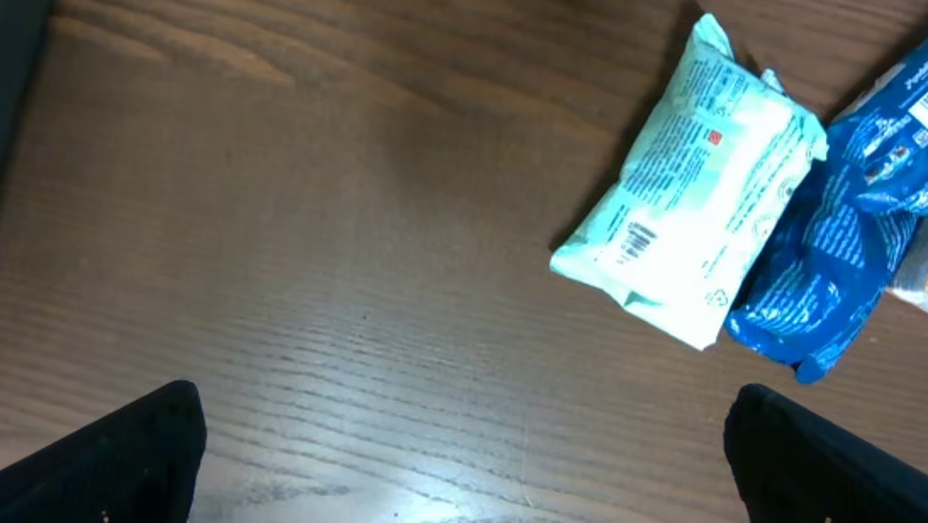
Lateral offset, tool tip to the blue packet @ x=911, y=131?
Right: 20.2 cm.
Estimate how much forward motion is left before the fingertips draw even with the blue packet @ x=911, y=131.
Roughly 16.7 cm.
